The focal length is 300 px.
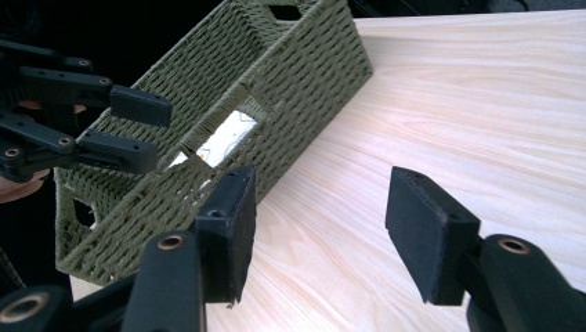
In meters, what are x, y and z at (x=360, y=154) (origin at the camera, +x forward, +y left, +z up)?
(0.324, -0.073, 0.013)

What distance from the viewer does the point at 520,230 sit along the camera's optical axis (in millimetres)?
211

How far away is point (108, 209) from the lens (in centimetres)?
42.3

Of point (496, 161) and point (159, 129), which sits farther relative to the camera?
point (159, 129)

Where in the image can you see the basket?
(290, 68)

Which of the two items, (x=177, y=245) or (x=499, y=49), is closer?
(x=177, y=245)

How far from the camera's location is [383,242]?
25.4 centimetres

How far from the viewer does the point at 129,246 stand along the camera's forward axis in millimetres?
280

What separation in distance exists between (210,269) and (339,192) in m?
0.244

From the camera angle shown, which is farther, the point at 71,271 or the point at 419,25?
the point at 419,25

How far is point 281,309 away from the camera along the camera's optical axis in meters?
0.264

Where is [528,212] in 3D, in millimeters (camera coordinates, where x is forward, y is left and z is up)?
(215, -170, -34)

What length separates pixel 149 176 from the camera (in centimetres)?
26.7

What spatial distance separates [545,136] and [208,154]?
357 mm

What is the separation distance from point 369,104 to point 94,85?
279mm

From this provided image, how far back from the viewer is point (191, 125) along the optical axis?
53.4 cm

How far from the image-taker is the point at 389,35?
1.396ft

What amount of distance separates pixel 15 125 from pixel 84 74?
0.066m
